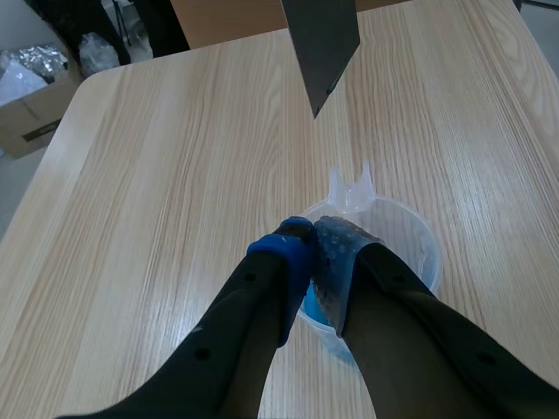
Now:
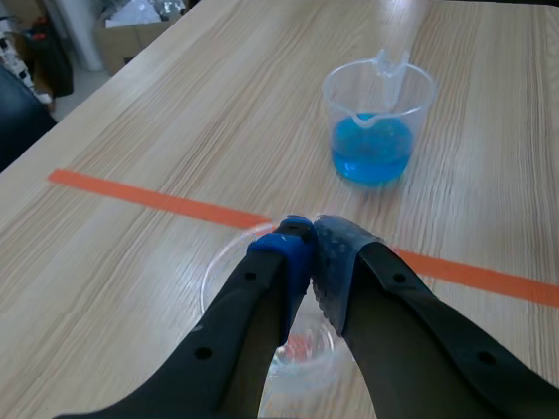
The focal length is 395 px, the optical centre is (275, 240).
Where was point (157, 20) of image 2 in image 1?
[42, 84]
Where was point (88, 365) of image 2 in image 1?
out of view
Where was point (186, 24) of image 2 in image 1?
[64, 140]
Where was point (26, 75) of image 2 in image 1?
out of view
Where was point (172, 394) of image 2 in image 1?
on the gripper
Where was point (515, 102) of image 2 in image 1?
[503, 147]
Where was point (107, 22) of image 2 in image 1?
out of view
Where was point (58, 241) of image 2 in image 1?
out of view
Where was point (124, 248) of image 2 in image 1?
out of view
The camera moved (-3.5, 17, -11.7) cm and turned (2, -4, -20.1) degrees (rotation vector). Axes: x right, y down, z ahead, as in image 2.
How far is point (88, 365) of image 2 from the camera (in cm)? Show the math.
Same point in image 1: out of view, so can't triangulate
Depth ≈ 28.5 cm
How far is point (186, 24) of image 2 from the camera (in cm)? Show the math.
Same point in image 1: (64, 140)
Lens distortion: small
Corrected for the turn = (64, 140) rotated by (-2, 4, 20.1) degrees = (142, 98)
Parallax in y = 98 − 24 = 74 px
Pixels from centre = 98 − 240 = -142 px
Depth = (focal length × move down − pixels from centre × move ahead) / parallax = (395 × 17 − (-142) × (-11.7)) / 74 = (6715 − 1661.4) / 74 = 5053.6 / 74 = 68.3 cm
